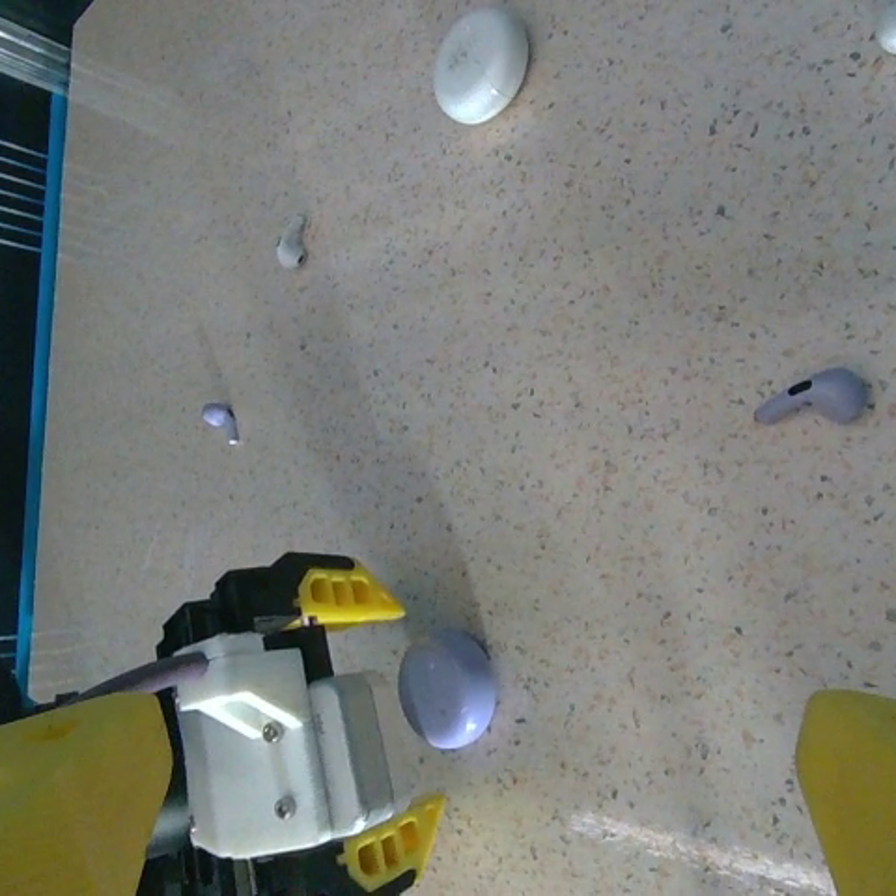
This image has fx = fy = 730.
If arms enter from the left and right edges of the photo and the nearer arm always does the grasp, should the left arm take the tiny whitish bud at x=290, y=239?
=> Yes.
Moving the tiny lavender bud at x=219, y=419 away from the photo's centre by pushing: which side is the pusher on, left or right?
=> Right.
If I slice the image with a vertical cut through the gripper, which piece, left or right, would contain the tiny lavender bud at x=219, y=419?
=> Left.
